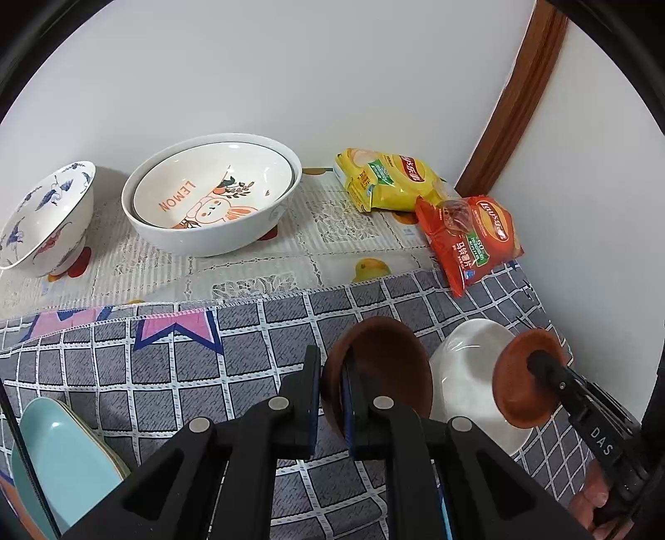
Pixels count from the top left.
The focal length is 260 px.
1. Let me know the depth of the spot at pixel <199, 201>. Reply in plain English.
The spot at pixel <199, 201> sits 26.8 centimeters from the camera.
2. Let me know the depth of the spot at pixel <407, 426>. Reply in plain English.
The spot at pixel <407, 426> sits 6.6 centimeters from the camera.
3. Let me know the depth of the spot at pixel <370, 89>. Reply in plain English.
The spot at pixel <370, 89> sits 29.1 centimeters from the camera.
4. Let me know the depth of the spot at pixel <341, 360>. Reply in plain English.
The spot at pixel <341, 360> sits 10.4 centimeters from the camera.
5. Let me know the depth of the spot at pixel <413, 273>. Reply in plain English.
The spot at pixel <413, 273> sits 27.2 centimeters from the camera.
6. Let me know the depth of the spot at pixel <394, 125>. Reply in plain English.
The spot at pixel <394, 125> sits 35.7 centimeters from the camera.
